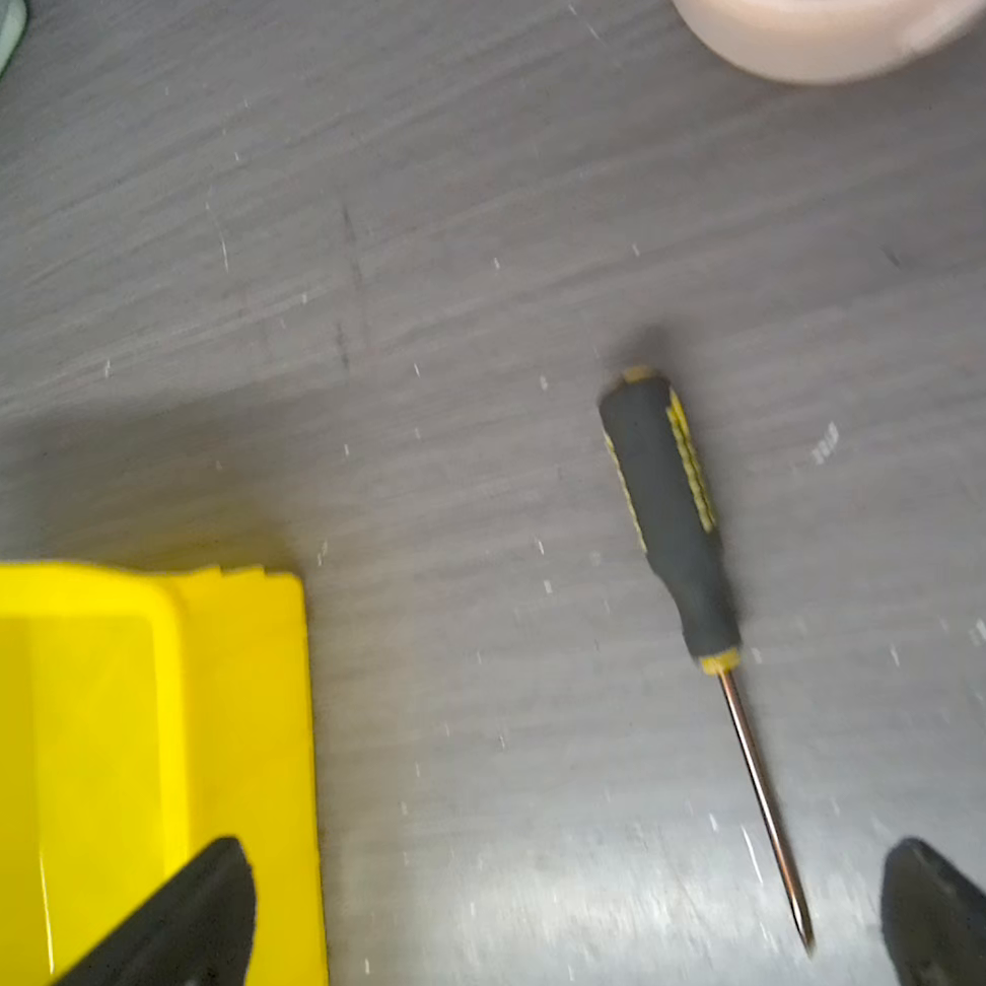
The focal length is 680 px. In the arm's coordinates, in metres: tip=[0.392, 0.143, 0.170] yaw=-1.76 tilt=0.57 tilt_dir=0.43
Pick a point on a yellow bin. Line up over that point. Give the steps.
Yellow bin: at (77, 711)
Spot straight below the gripper: (721, 633)
Offset right in the image ≈ -0.305 m
Offset up in the image ≈ -0.057 m
Image right, in the arm's axes = (cos(yaw), sin(yaw)) = (cos(-1.76), sin(-1.76)) = (-0.188, -0.982)
Image up, in the arm's axes = (-sin(yaw), cos(yaw)) = (0.982, -0.188)
Move = offset right · image right + offset up · image up = -0.305 · (-0.188, -0.982) + (-0.057) · (0.982, -0.188) = (0.001, 0.310) m
New position = tip + move = (0.392, 0.143) + (0.001, 0.310) = (0.393, 0.453) m
Length of the move = √(0.001² + 0.310²) = 0.310 m
Already lined up (within 0.02 m)? 0.310 ≥ 0.02, so no
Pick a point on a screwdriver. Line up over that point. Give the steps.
Screwdriver: at (645, 428)
Spot straight below the gripper: (721, 633)
Offset right in the image ≈ -0.023 m
Offset up in the image ≈ 0.063 m
Image right, in the arm's axes = (cos(yaw), sin(yaw)) = (cos(-1.76), sin(-1.76)) = (-0.188, -0.982)
Image up, in the arm's axes = (-sin(yaw), cos(yaw)) = (0.982, -0.188)
Move = offset right · image right + offset up · image up = -0.023 · (-0.188, -0.982) + 0.063 · (0.982, -0.188) = (0.066, 0.011) m
New position = tip + move = (0.392, 0.143) + (0.066, 0.011) = (0.458, 0.154) m
Length of the move = √(0.066² + 0.011²) = 0.067 m
Already lined up (within 0.02 m)? 0.067 ≥ 0.02, so no
